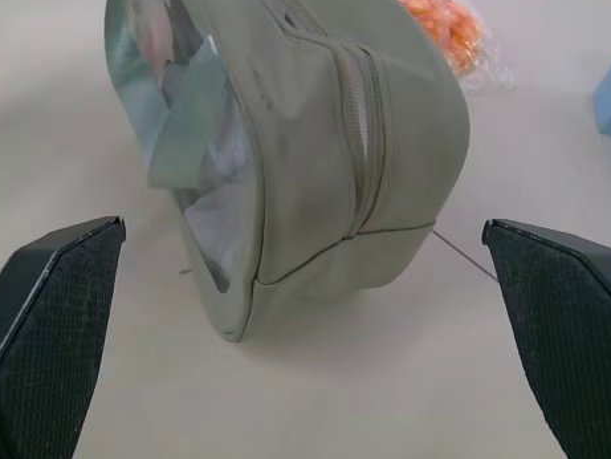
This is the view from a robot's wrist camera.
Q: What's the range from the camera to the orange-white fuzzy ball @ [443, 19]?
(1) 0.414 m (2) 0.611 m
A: (1) 0.414 m
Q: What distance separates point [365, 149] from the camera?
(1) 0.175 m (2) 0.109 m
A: (1) 0.175 m
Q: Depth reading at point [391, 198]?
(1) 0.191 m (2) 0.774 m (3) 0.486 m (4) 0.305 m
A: (1) 0.191 m
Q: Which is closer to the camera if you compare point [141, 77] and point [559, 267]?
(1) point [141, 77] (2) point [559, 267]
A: (2) point [559, 267]
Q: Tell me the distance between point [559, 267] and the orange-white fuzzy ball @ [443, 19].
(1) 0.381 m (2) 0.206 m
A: (1) 0.381 m
